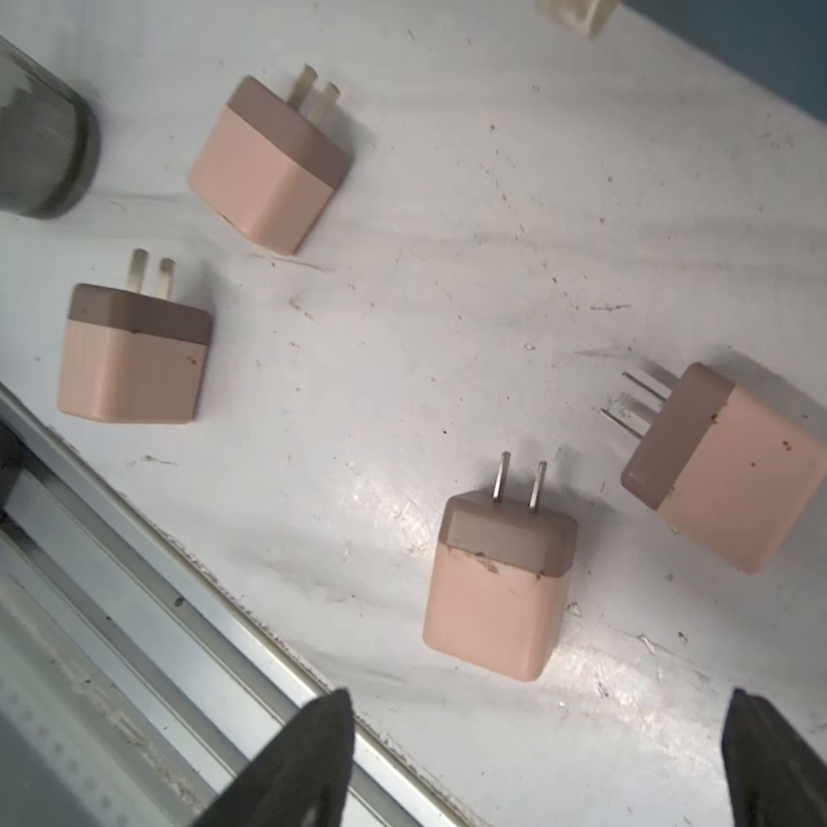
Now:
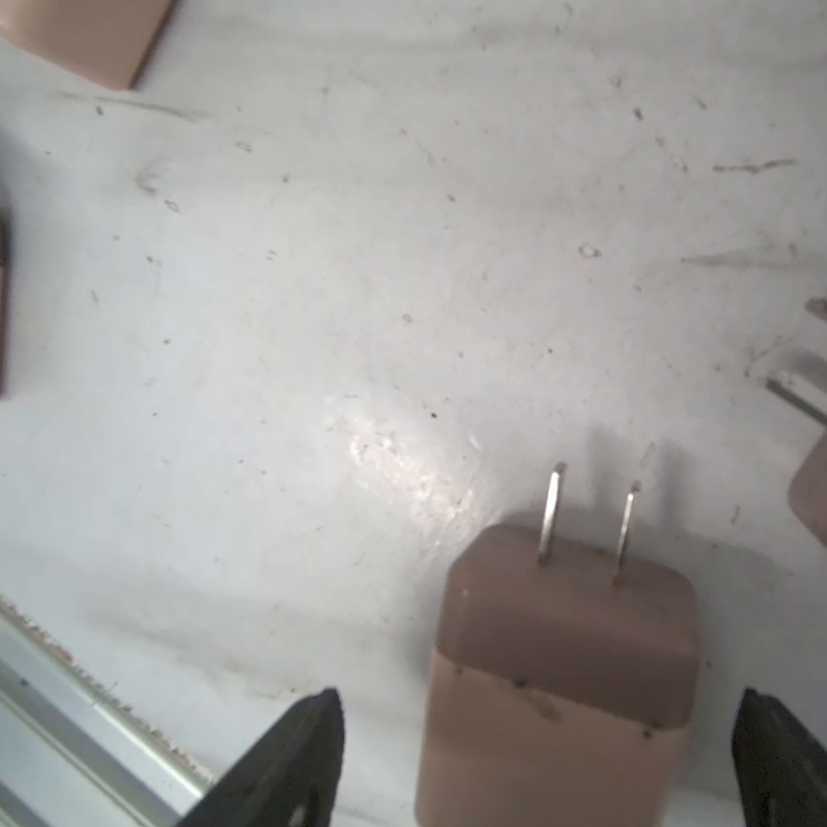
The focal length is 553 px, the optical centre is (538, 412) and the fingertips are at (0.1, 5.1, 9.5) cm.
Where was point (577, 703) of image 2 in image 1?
[506, 564]
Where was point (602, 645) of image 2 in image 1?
[518, 535]
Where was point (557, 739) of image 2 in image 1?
[495, 583]
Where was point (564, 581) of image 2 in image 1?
[506, 510]
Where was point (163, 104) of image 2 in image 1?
[310, 263]
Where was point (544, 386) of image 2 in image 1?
[504, 416]
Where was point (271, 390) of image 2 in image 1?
[355, 417]
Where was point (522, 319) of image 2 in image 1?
[494, 381]
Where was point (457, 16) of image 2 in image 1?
[467, 228]
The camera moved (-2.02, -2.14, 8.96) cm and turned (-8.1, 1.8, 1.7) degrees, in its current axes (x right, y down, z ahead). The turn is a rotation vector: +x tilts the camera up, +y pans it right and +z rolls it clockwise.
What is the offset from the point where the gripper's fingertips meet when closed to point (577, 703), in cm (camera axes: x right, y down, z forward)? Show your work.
In image 1: (506, 564)
Lens distortion: small
Corrected for the turn = (506, 564) rotated by (8.1, -1.8, -1.7) degrees = (493, 484)
Parallax in y = 484 - 703 = -219 px
Pixels from centre = 484 - 412 = 72 px
Depth = (focal length * move down - pixels from centre * move ahead) / parallax = (553 * (-2.14) - 72 * 8.96) / (-219) = (-1183.42 - 645.12) / (-219) = -1828.54 / (-219) = 8.3 cm
Right of the camera ~ 0.6 cm
Down from the camera ~ 4.1 cm
Offset = (right, down, depth) - fingertips = (0.6, 4.1, 8.3) - (0.1, 5.1, 9.5) = (0.5, -1.0, -1.2) cm
Is that point where the fingertips would close? maybe
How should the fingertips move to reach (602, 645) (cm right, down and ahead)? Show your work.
In image 1: (518, 535)
Lens distortion: small
Corrected for the turn = (518, 535) rotated by (8.1, -1.8, -1.7) degrees = (504, 456)
Parallax in y = 456 - 645 = -189 px
Pixels from centre = 456 - 412 = 44 px
Depth = (focal length * move down - pixels from centre * move ahead) / parallax = (553 * (-2.14) - 44 * 8.96) / (-189) = (-1183.42 - 394.24) / (-189) = -1577.66 / (-189) = 8.3 cm
Right of the camera ~ 1.0 cm
Down from the camera ~ 3.3 cm
Offset = (right, down, depth) - fingertips = (1.0, 3.3, 8.3) - (0.1, 5.1, 9.5) = (0.9, -1.8, -1.2) cm
Is that point where the fingertips would close? no
